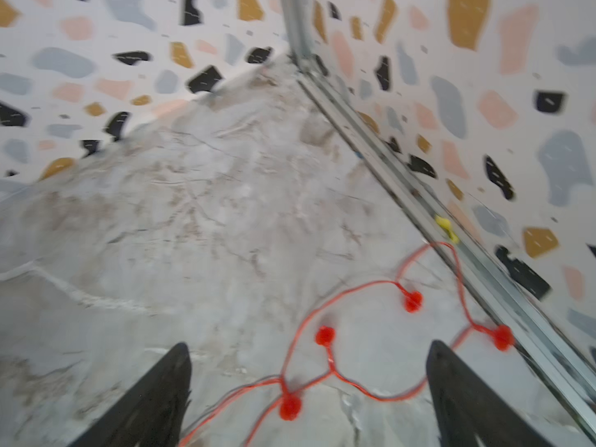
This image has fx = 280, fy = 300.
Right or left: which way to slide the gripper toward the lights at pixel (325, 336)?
right
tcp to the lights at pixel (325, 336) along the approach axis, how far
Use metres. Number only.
0.113
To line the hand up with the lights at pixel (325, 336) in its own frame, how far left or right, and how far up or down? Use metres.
right by 0.013 / down by 0.131
